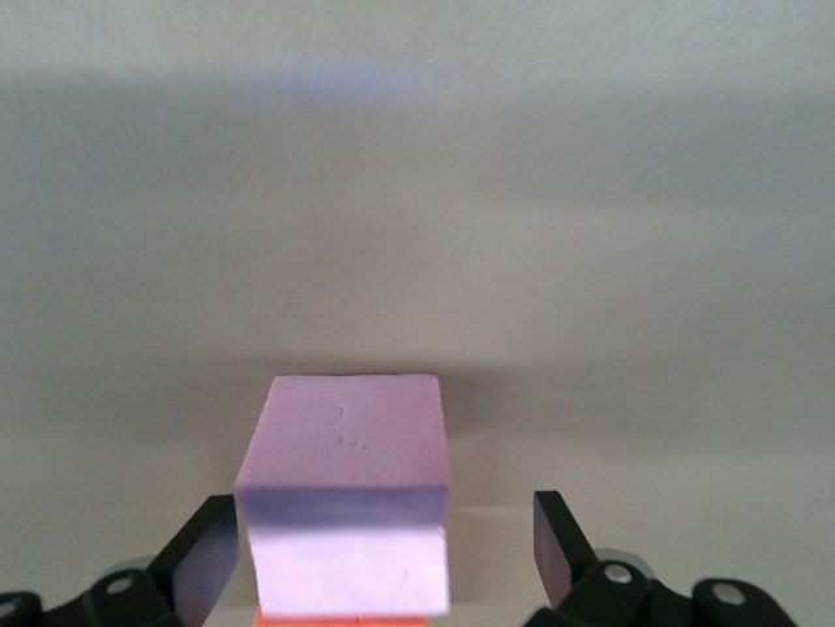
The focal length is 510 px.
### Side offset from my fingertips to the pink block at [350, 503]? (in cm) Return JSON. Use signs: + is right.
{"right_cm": -0.9}

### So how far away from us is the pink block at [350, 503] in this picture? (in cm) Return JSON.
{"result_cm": 13.9}

